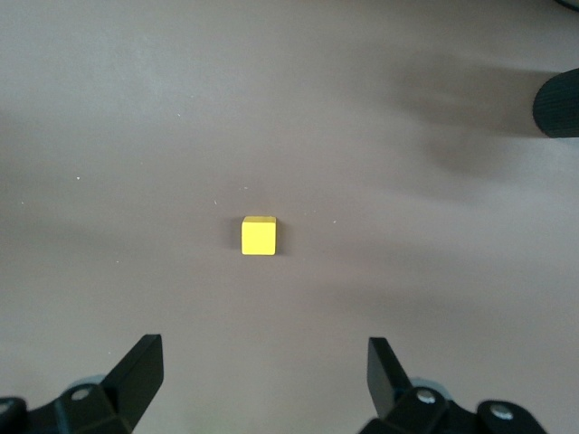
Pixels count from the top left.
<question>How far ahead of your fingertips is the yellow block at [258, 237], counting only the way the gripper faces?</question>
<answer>I'd say 35.3 cm.</answer>
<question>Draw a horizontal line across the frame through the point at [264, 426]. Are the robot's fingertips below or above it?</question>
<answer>In the frame, the robot's fingertips are above the point at [264, 426].</answer>
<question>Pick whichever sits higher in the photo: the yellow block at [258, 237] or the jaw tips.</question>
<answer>In the photo, the yellow block at [258, 237] appears higher than the jaw tips.</answer>
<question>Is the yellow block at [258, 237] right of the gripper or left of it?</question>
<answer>The yellow block at [258, 237]? left.</answer>
